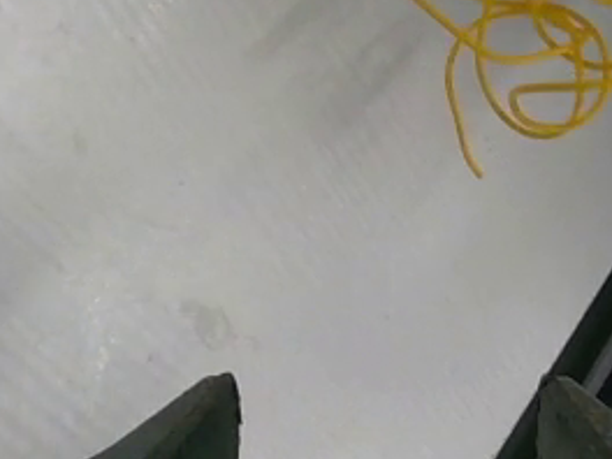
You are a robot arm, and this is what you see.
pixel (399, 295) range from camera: 11 inches
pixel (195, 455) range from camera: 5 inches
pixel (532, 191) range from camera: 13 inches
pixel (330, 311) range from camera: 10 inches
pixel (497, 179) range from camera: 12 inches
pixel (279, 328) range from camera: 10 inches
